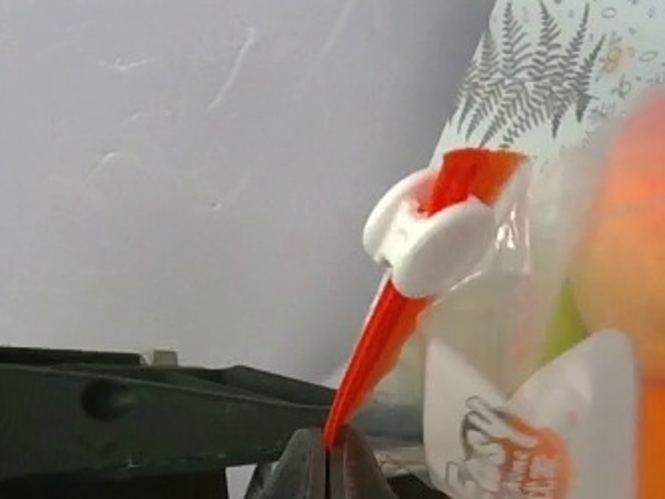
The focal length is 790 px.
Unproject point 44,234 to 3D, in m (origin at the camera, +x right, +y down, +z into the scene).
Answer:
(-0.192, -0.009, 0.530)

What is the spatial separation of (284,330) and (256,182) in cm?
12.9

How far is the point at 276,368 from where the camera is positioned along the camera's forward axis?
2.122 feet

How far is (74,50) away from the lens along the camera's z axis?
0.49 meters

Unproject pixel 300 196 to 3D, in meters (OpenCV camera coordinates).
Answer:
(-0.024, -0.038, 0.591)

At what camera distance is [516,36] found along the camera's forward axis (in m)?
0.52

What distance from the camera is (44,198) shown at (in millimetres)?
521

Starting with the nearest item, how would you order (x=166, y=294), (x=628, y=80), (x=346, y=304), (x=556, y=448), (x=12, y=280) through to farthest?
(x=556, y=448) < (x=628, y=80) < (x=12, y=280) < (x=166, y=294) < (x=346, y=304)

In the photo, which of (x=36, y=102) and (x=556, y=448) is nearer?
(x=556, y=448)

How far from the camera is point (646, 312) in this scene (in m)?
0.19

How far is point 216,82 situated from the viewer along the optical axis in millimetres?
535

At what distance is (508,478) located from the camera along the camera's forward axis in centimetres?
16.0

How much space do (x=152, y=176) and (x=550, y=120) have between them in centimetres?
26.1

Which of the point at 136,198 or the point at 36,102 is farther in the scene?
the point at 136,198

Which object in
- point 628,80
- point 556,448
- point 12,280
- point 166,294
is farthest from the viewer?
point 166,294

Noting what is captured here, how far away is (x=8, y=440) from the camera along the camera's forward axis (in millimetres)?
135

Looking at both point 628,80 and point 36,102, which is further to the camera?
point 36,102

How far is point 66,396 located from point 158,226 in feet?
1.40

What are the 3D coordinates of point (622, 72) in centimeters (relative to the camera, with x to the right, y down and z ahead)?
(15.8, -9.5, 43.9)

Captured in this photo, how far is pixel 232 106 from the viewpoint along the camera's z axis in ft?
1.79

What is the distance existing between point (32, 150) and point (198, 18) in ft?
0.44

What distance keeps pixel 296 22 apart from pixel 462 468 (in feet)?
1.41

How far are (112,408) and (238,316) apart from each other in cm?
46.7
